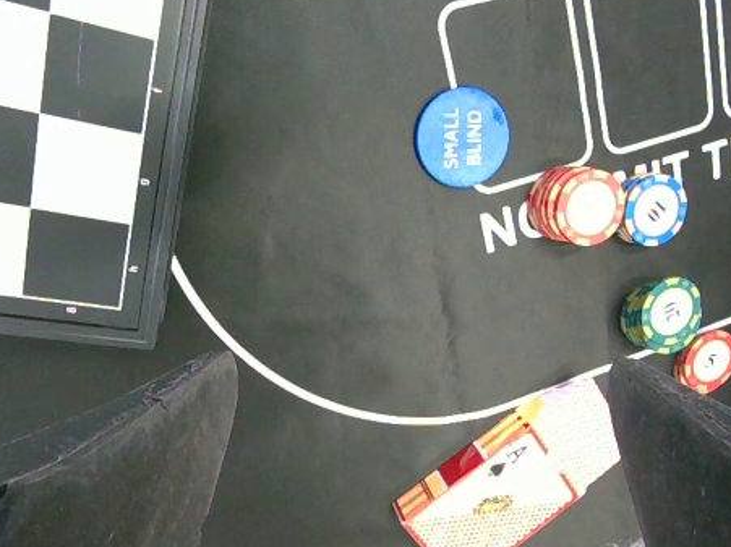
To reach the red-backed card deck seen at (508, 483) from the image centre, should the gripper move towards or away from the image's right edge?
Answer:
Towards
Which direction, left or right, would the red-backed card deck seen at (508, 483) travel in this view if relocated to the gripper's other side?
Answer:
Left
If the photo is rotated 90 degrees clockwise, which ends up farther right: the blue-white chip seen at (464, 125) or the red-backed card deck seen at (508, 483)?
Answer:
The blue-white chip
